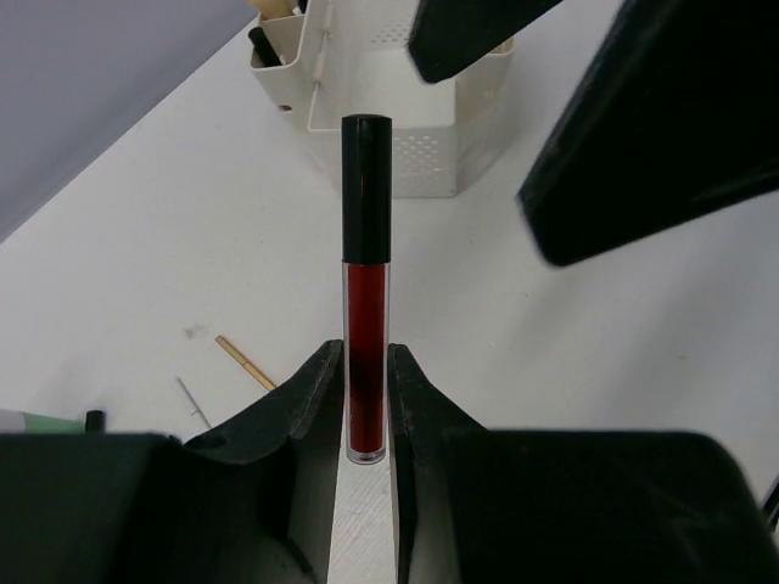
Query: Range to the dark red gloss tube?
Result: 11.9 centimetres.
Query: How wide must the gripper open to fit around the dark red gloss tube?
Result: Around 1.2 centimetres across.
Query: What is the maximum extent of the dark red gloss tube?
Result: About 10.1 centimetres, I think.
